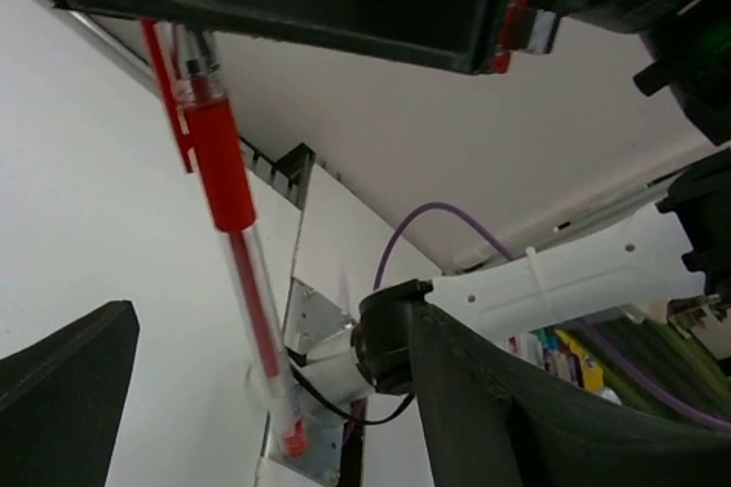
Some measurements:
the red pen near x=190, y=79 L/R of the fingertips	left
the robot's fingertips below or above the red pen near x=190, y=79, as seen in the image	below
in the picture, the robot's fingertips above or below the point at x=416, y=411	above
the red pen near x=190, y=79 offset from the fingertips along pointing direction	2 cm
